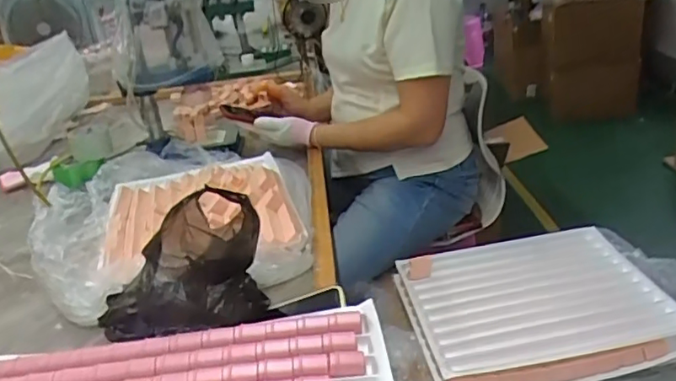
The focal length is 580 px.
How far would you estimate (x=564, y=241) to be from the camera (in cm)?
111.0

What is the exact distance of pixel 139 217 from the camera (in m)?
0.958

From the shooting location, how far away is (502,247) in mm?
1106

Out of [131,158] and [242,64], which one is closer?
[131,158]

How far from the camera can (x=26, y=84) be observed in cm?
133.0

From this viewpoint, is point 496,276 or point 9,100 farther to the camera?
point 9,100

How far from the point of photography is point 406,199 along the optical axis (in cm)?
117.6

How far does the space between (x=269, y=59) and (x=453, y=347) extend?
1.296 m

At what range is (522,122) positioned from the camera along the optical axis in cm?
205.5

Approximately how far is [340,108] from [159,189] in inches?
16.92

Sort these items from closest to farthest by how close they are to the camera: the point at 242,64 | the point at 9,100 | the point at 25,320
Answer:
the point at 25,320, the point at 9,100, the point at 242,64

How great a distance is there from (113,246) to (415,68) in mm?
611

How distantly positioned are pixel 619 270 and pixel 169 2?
95.2 centimetres

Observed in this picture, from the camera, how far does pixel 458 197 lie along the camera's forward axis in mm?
1266

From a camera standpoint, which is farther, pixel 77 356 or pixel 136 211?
pixel 136 211

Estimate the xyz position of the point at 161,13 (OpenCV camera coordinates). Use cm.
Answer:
(-34.0, -34.1, 110.7)

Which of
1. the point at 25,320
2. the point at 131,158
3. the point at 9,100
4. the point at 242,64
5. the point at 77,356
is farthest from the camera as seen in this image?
the point at 242,64

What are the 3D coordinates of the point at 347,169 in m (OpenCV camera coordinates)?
(0.021, -0.047, 1.257)

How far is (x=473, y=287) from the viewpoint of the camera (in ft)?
3.330

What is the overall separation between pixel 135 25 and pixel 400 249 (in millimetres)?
694

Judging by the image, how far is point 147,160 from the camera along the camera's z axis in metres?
1.128

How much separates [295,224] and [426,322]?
273 millimetres

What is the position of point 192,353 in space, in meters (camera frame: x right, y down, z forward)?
(-0.148, 0.166, 0.586)
